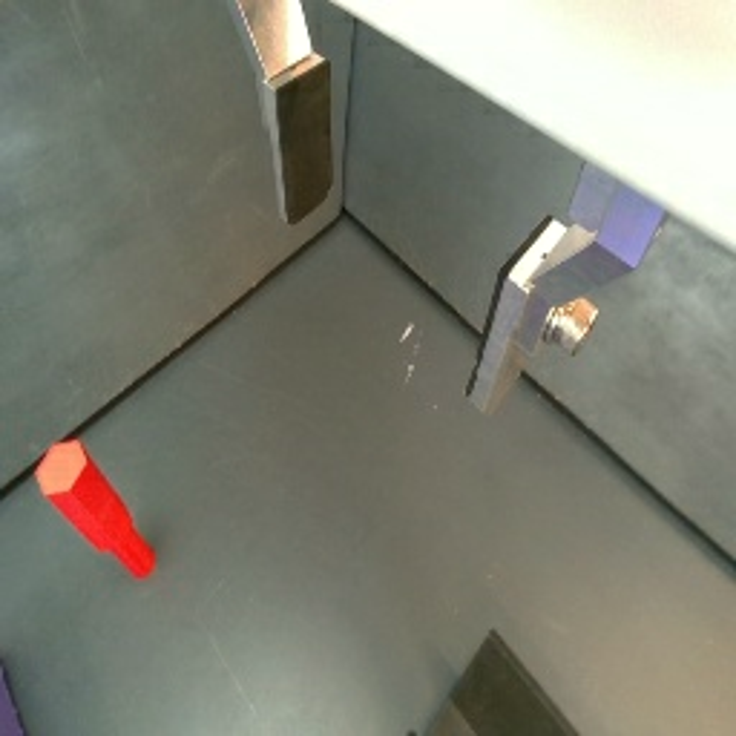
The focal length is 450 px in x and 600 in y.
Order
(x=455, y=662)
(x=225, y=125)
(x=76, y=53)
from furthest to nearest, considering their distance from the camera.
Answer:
(x=225, y=125)
(x=76, y=53)
(x=455, y=662)

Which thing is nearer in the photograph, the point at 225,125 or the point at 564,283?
the point at 564,283

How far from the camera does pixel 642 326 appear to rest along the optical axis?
30.3 cm

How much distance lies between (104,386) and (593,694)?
35.7 cm

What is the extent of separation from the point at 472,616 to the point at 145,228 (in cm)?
31.3

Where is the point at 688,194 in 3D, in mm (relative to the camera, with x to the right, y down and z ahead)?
(44, -18, 60)

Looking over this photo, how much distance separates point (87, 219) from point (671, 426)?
0.422 metres

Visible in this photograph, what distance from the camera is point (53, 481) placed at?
0.205 m

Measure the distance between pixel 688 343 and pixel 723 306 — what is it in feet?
0.086

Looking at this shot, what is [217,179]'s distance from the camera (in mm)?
372

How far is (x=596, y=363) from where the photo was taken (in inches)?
12.69

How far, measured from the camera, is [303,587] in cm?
28.2

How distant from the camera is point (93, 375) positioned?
12.95 inches

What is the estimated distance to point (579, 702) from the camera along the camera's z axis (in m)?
0.253

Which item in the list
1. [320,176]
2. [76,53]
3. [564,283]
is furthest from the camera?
[76,53]

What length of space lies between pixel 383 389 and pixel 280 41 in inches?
9.63

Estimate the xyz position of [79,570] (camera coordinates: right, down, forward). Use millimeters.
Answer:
(-180, 96, 286)

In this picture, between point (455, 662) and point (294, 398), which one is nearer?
point (455, 662)

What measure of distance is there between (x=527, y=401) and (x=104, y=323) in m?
0.322

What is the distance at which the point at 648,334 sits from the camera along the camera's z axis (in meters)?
0.302

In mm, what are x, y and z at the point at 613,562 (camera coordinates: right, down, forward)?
(165, 93, 290)

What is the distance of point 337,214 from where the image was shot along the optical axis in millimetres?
440

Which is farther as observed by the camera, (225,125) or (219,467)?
(225,125)
